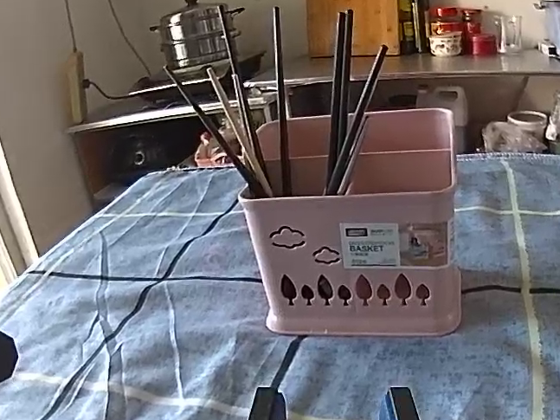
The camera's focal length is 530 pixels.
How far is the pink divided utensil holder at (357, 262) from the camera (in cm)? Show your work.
Physical size ~ 13.8 cm
Edge pixels: (249, 229), (452, 221)
Size in the image = sqrt((452 - 249)**2 + (229 - 221)**2) = 203 px
Distance = focal length * physical size / size in the image = 530 * 13.8 / 203 = 36.0 cm
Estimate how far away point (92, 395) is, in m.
0.357
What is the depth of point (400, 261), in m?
0.356
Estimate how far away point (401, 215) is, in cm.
33.6
